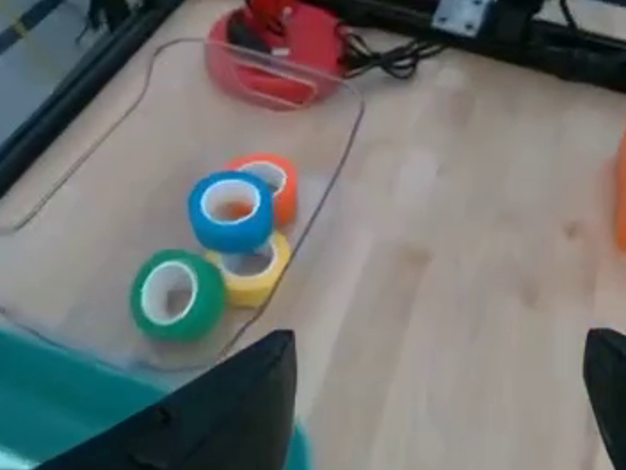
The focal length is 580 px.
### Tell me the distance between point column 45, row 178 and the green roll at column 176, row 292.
7.1in

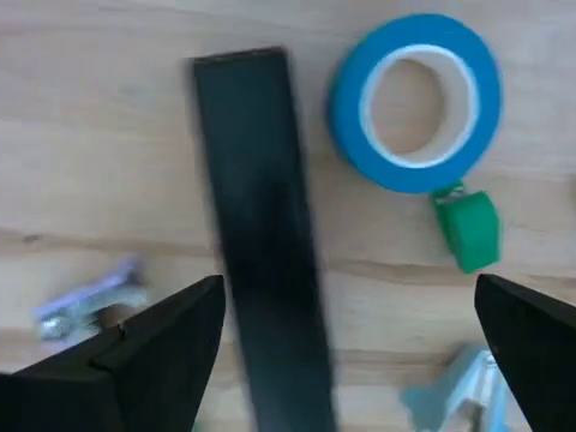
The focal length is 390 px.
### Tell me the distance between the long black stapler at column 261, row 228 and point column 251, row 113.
1.4in

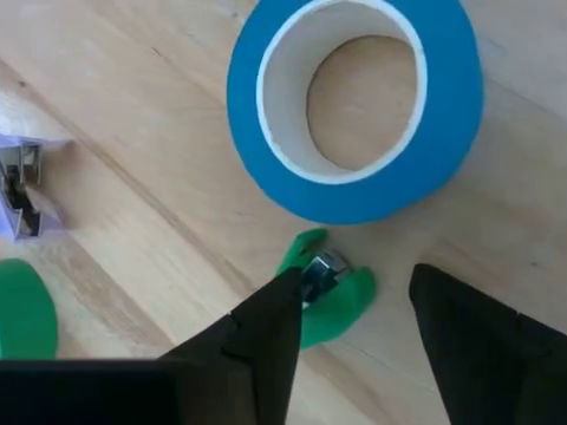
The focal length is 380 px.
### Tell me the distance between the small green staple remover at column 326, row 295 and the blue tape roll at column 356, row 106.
2.1in

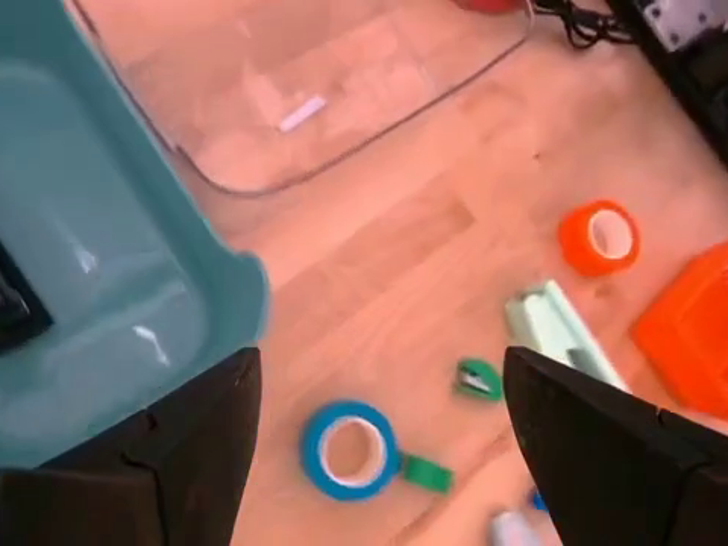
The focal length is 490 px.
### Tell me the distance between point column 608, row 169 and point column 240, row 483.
18.4in

